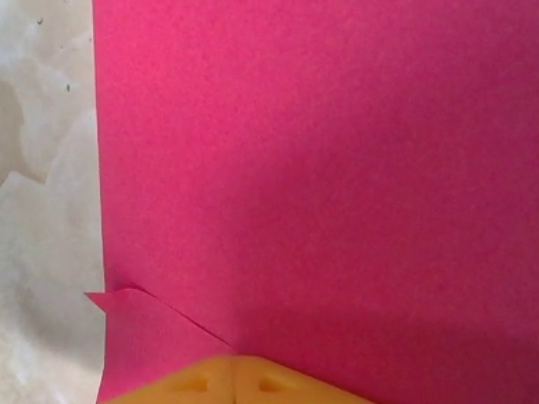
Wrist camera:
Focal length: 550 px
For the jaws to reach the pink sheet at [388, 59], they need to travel 16 millimetres right, 58 millimetres up and 9 millimetres back.
